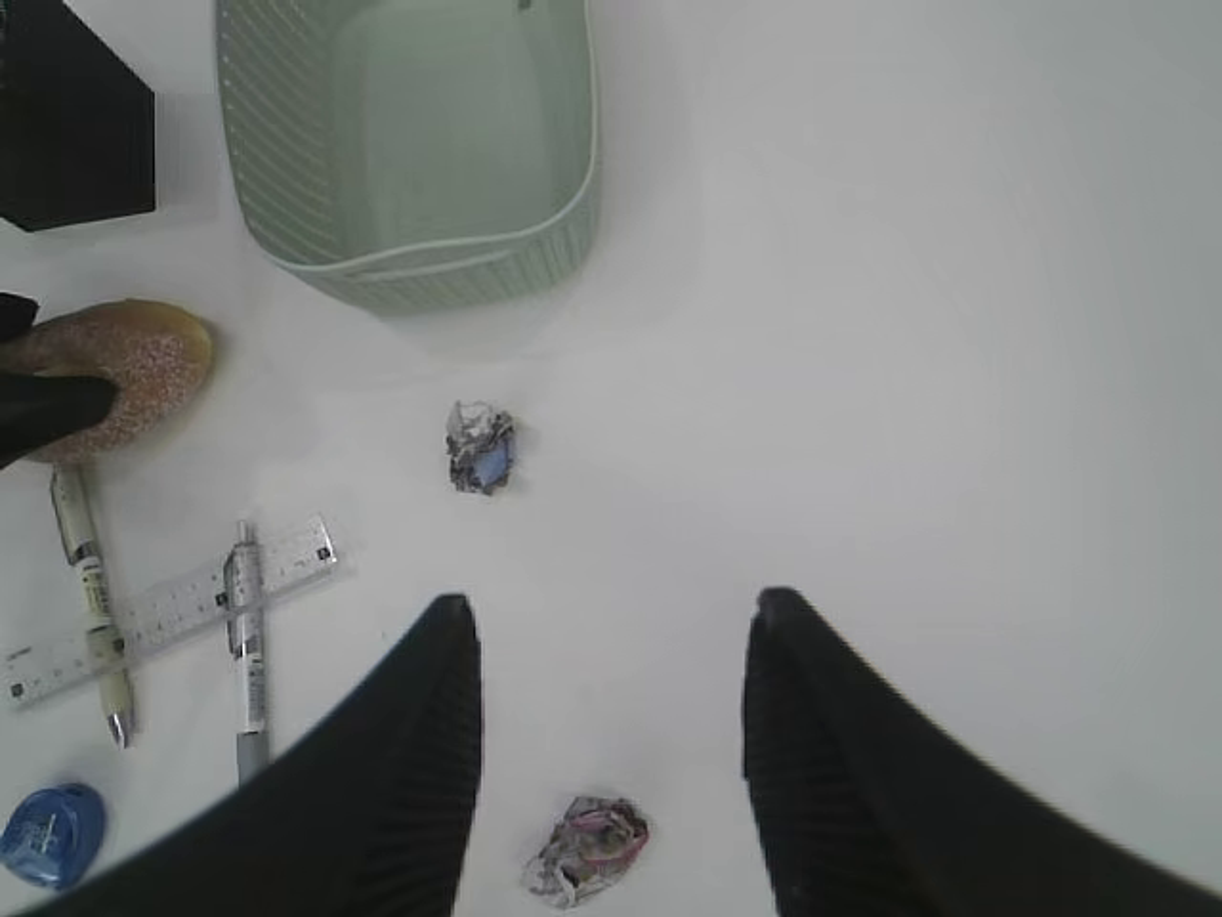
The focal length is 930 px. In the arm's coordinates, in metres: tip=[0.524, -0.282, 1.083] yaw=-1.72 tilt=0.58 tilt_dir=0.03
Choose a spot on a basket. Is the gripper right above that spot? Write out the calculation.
Basket: at (411, 258)
Going straight down, the gripper lands at: (673, 574)
Error right in the image: about -0.099 m
Error up in the image: about 0.126 m
Image right, in the arm's axes = (cos(yaw), sin(yaw)) = (cos(-1.72), sin(-1.72)) = (-0.149, -0.989)
Image up, in the arm's axes = (-sin(yaw), cos(yaw)) = (0.989, -0.149)
Move = error right * image right + error up * image up = -0.099 * (-0.149, -0.989) + 0.126 * (0.989, -0.149) = (0.139, 0.079) m
New position = tip + move = (0.524, -0.282) + (0.139, 0.079) = (0.663, -0.203) m
Length of the move = sqrt(0.139^2 + 0.079^2) = 0.160 m
Lined up (within 0.02 m)? 0.160 >= 0.02, so no
